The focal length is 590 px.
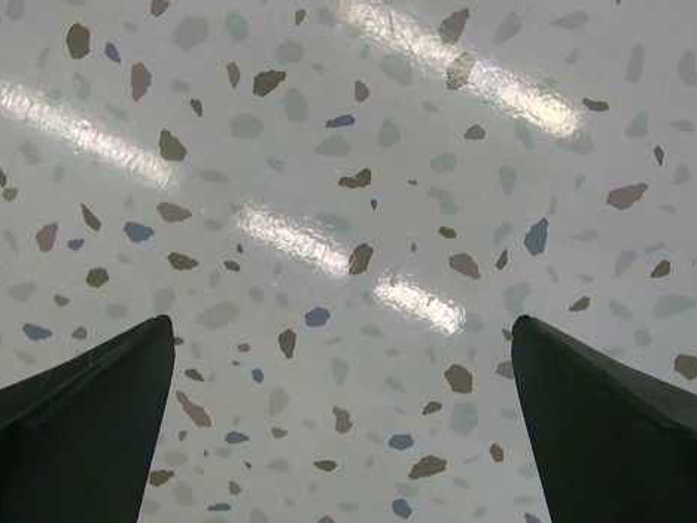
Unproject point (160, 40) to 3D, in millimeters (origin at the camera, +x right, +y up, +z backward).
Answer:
(-105, 123, -325)

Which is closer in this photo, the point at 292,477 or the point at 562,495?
the point at 562,495

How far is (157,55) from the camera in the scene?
32.8 centimetres

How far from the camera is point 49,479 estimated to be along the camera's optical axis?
0.088 meters

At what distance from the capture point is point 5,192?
35.7cm

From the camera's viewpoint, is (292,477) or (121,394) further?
(292,477)

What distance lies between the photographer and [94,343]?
38.0cm

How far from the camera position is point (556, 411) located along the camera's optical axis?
0.119m

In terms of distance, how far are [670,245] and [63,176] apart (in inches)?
14.14

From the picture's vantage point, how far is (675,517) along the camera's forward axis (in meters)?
0.076

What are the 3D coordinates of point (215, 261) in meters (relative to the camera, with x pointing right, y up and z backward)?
(-0.081, 0.000, -0.358)

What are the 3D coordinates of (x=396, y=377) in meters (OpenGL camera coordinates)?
(0.030, -0.073, -0.369)

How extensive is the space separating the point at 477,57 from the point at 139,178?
20.6 cm

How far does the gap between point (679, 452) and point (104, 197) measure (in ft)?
1.123

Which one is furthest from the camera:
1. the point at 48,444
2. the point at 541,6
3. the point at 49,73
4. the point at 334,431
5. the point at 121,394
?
the point at 334,431

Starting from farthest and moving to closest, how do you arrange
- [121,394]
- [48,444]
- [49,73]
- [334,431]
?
[334,431] → [49,73] → [121,394] → [48,444]

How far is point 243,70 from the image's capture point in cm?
32.6

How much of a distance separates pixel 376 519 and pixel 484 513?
73 mm

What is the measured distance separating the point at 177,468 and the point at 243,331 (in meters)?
0.115

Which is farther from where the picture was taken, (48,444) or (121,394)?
(121,394)

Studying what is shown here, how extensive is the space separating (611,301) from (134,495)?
30.0 cm

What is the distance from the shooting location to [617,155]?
321 mm

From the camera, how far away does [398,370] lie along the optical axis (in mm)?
368
